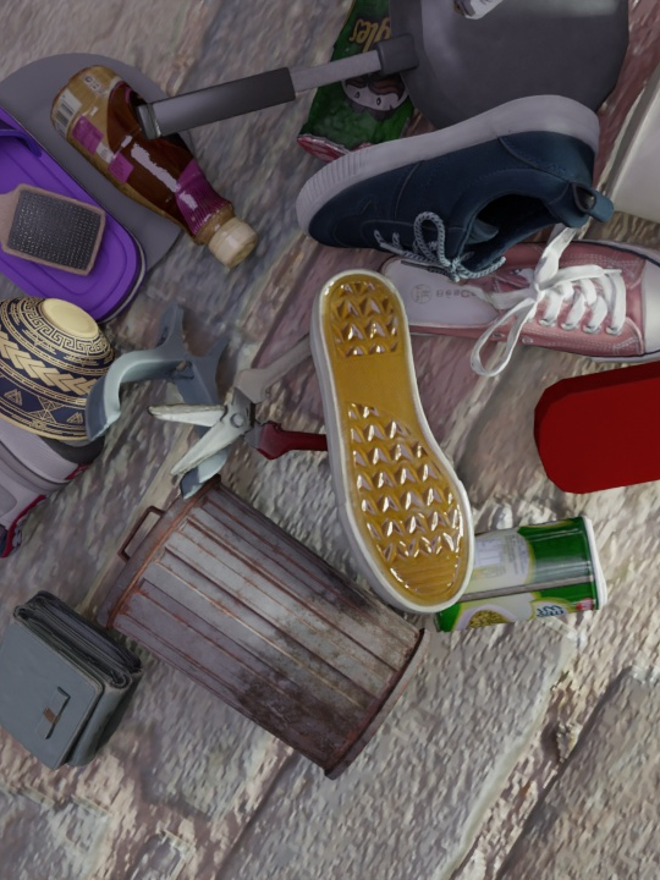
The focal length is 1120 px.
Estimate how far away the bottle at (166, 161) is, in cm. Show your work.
Edges: (66, 82), (248, 255)
True size across the line of sight ≈ 17.7 cm
Apparent size = √((248 − 66)² + (255 − 82)²) = 251 px
Depth = focal length × true size / apparent size = 1120 × 17.7 / 251 = 79.0 cm
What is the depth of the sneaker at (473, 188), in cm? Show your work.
Edges: (301, 228), (599, 132)
True size across the line of sight ≈ 20.3 cm
Apparent size = √((599 − 301)² + (228 − 132)²) = 313 px
Depth = focal length × true size / apparent size = 1120 × 20.3 / 313 = 72.6 cm
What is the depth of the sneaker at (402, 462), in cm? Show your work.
Edges: (331, 278), (442, 610)
True size across the line of sight ≈ 24.0 cm
Apparent size = √((442 − 331)² + (610 − 278)²) = 350 px
Depth = focal length × true size / apparent size = 1120 × 24.0 / 350 = 76.8 cm
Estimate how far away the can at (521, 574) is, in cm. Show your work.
Edges: (435, 619), (607, 591)
True size across the line of sight ≈ 12.3 cm
Apparent size = √((607 − 435)² + (619 − 591)²) = 174 px
Depth = focal length × true size / apparent size = 1120 × 12.3 / 174 = 79.2 cm
